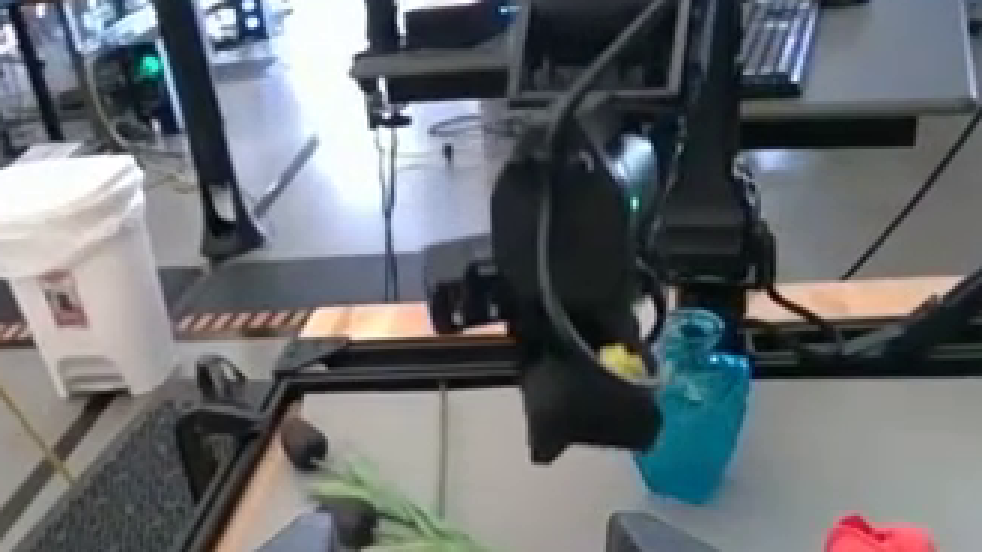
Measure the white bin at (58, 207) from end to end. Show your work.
Physical size ≈ 62.4 cm
Endpoints: (47, 159), (90, 390)
Size in pixels = √((90 − 47)² + (390 − 159)²) = 235 px
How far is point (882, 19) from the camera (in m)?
1.361
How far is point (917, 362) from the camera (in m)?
0.741
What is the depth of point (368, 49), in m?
1.373
